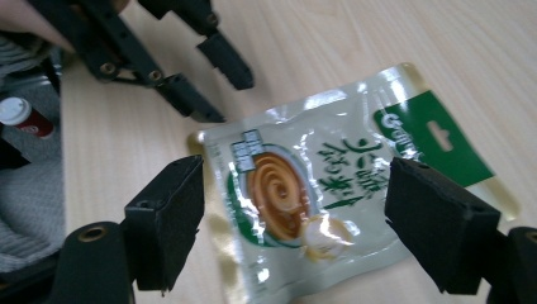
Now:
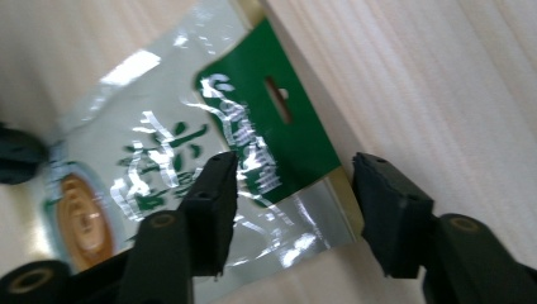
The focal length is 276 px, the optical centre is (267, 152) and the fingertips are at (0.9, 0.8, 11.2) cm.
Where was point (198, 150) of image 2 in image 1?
[374, 158]
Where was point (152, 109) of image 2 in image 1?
[341, 125]
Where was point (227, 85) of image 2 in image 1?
[398, 121]
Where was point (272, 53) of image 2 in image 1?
[433, 109]
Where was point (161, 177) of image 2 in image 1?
[348, 170]
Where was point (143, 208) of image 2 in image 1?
[335, 187]
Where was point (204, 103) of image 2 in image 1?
[379, 129]
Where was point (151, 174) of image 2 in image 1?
[341, 165]
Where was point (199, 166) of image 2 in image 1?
[375, 168]
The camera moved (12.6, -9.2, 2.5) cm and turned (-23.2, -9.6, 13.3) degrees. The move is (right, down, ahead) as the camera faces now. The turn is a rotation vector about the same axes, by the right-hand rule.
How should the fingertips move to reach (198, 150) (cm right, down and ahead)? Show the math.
Match in image 1: (374, 158)
Lens distortion: small
Without the rotation = (374, 158) rotated by (23.2, 9.6, -13.3) degrees = (430, -1)
Shift in x = 430 − 198 = 232 px
Pixels from centre = 430 − 267 = 163 px
Depth = (focal length × move right − pixels from centre × move ahead) ÷ shift = (276 × 12.6 − 163 × 2.5) ÷ 232 = (3477.6 − 407.5) ÷ 232 = 3070.1 ÷ 232 = 13.2 cm
Right of the camera = (x − centre x) × depth ÷ focal length = (198 − 267) × 13.2 ÷ 276 = -3.3 cm
Down from the camera = (y − centre y) × depth ÷ focal length = (150 − 152) × 13.2 ÷ 276 = -0.1 cm
Offset = (right, down, depth) − fingertips = (-3.3, -0.1, 13.2) − (0.9, 0.8, 11.2) = (-4.2, -0.9, 2.0) cm
Between the fingers? no
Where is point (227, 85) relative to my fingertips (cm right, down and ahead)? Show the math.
Match in image 1: (398, 121)
Lens distortion: small
Without the rotation = (398, 121) rotated by (23.2, 9.6, -13.3) degrees = (462, -63)
Shift in x = 462 − 227 = 235 px
Pixels from centre = 462 − 267 = 195 px
Depth = (focal length × move right − pixels from centre × move ahead) ÷ shift = (276 × 12.6 − 195 × 2.5) ÷ 235 = (3477.6 − 487.5) ÷ 235 = 2990.1 ÷ 235 = 12.7 cm
Right of the camera = (x − centre x) × depth ÷ focal length = (227 − 267) × 12.7 ÷ 276 = -1.8 cm
Down from the camera = (y − centre y) × depth ÷ focal length = (85 − 152) × 12.7 ÷ 276 = -3.1 cm
Offset = (right, down, depth) − fingertips = (-1.8, -3.1, 12.7) − (0.9, 0.8, 11.2) = (-2.7, -3.9, 1.5) cm
Between the fingers? no
